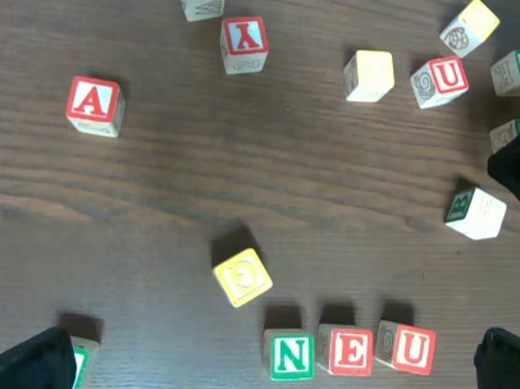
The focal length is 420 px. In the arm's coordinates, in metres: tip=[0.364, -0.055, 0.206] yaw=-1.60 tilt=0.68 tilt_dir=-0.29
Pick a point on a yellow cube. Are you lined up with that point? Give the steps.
Yellow cube: at (369, 69)
Where the gripper would land if lowered straight down: (207, 307)
Error right in the image ≈ 0.113 m
Error up in the image ≈ 0.181 m
Image right, in the arm's axes = (cos(yaw), sin(yaw)) = (cos(-1.60), sin(-1.60)) = (-0.029, -1.000)
Image up, in the arm's axes = (-sin(yaw), cos(yaw)) = (1.000, -0.029)
Move = error right · image right + error up · image up = 0.113 · (-0.029, -1.000) + 0.181 · (1.000, -0.029) = (0.178, -0.118) m
Goal = tip + move = (0.364, -0.055) + (0.178, -0.118) = (0.542, -0.173) m
Distance to move = √(0.178² + (-0.118)²) = 0.214 m
Lined up (within 0.02 m)? 0.214 ≥ 0.02, so no
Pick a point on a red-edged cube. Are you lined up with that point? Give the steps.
Red-edged cube: at (343, 353)
Where the gripper would land if lowered straight down: (207, 307)
Error right in the image ≈ 0.091 m
Error up in the image ≈ -0.028 m
Image right, in the arm's axes = (cos(yaw), sin(yaw)) = (cos(-1.60), sin(-1.60)) = (-0.029, -1.000)
Image up, in the arm's axes = (-sin(yaw), cos(yaw)) = (1.000, -0.029)
Move = error right · image right + error up · image up = 0.091 · (-0.029, -1.000) + (-0.028) · (1.000, -0.029) = (-0.031, -0.090) m
Goal = tip + move = (0.364, -0.055) + (-0.031, -0.090) = (0.333, -0.145) m
Distance to move = √((-0.031)² + (-0.090)²) = 0.095 m
Lined up (within 0.02 m)? 0.095 ≥ 0.02, so no
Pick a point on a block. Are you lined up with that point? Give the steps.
Block: at (475, 23)
Where the gripper would land if lowered straight down: (207, 307)
Error right in the image ≈ 0.210 m
Error up in the image ≈ 0.236 m
Image right, in the arm's axes = (cos(yaw), sin(yaw)) = (cos(-1.60), sin(-1.60)) = (-0.029, -1.000)
Image up, in the arm's axes = (-sin(yaw), cos(yaw)) = (1.000, -0.029)
Move = error right · image right + error up · image up = 0.210 · (-0.029, -1.000) + 0.236 · (1.000, -0.029) = (0.230, -0.217) m
Goal = tip + move = (0.364, -0.055) + (0.230, -0.217) = (0.594, -0.272) m
Distance to move = √(0.230² + (-0.217)²) = 0.316 m
Lined up (within 0.02 m)? 0.316 ≥ 0.02, so no
